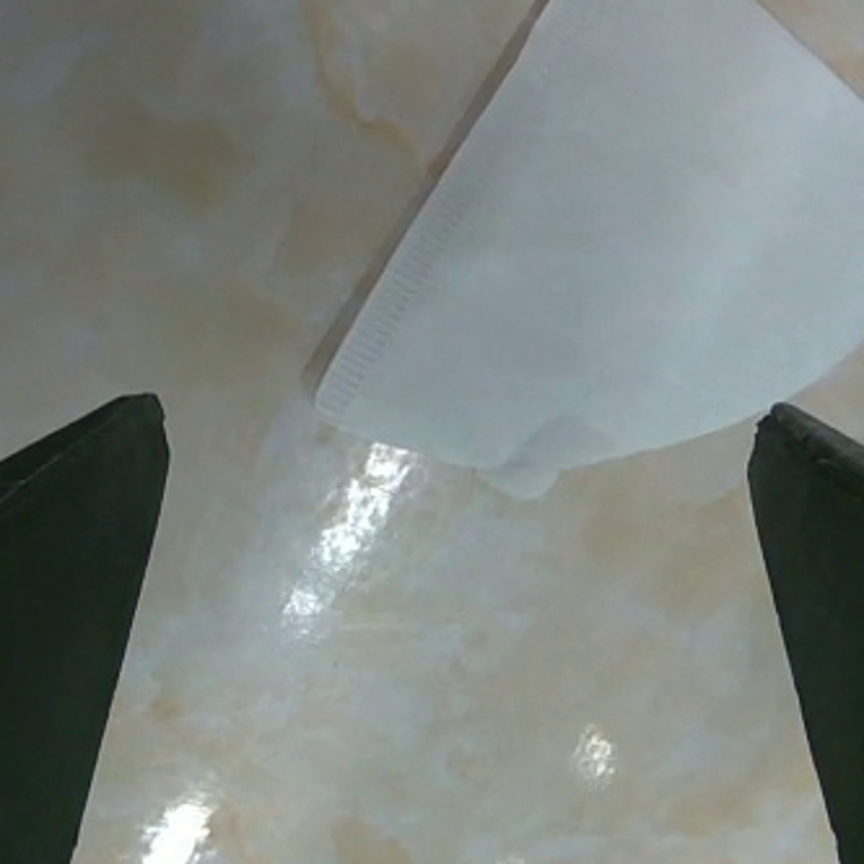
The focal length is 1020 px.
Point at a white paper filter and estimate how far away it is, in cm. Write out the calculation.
Location: (675, 221)
Edge pixels: (432, 455), (806, 52)
Size in pixels = sqrt((806 - 432)^2 + (455 - 52)^2) = 550 px
True size: about 11.3 cm
Depth = focal length * true size / size in pixels = 1020 * 11.3 / 550 = 21.0 cm
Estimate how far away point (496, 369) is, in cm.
20.6
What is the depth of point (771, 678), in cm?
25.5
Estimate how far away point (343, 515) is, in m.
0.205
